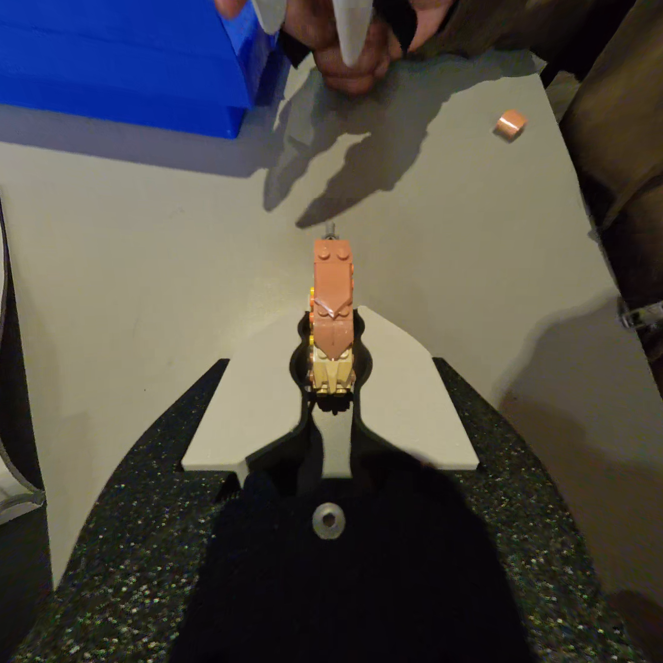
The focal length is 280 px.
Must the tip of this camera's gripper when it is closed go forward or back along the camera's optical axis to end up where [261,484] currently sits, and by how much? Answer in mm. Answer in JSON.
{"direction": "back", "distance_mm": 86}

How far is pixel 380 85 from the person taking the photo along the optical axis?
0.227 meters

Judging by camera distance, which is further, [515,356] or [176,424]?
[515,356]

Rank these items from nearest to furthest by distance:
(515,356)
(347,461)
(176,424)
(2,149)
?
1. (176,424)
2. (347,461)
3. (515,356)
4. (2,149)

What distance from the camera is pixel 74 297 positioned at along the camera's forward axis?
154 millimetres

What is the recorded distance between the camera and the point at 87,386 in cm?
14.1

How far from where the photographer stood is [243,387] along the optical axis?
8.3 centimetres

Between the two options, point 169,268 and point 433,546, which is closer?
point 433,546

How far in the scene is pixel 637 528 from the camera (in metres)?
0.135

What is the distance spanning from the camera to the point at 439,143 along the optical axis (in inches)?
8.14

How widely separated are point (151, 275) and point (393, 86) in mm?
234

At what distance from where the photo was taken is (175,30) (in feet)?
0.432

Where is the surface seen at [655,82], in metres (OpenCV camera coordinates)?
(0.187, -0.144, 0.161)

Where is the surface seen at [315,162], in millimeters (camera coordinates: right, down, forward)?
(-11, -119, 195)

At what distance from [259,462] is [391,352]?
5.5 centimetres

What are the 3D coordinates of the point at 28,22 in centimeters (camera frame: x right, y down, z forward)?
(-15.1, -15.4, 13.9)

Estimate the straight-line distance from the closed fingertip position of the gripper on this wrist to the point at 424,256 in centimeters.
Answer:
7.8

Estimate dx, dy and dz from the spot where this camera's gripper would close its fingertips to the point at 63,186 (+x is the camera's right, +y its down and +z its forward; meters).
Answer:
(-0.169, -0.082, 0.032)

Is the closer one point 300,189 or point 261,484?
point 261,484

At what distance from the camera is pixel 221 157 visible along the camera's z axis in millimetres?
191

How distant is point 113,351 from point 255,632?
0.154 meters

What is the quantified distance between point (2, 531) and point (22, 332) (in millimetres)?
92

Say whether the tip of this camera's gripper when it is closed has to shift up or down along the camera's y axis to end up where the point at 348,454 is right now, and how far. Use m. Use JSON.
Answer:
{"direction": "down", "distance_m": 0.071}

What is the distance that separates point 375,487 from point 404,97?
0.276 metres

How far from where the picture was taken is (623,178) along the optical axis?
173 mm

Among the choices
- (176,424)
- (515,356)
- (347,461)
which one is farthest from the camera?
(515,356)

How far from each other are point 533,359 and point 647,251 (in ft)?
0.340
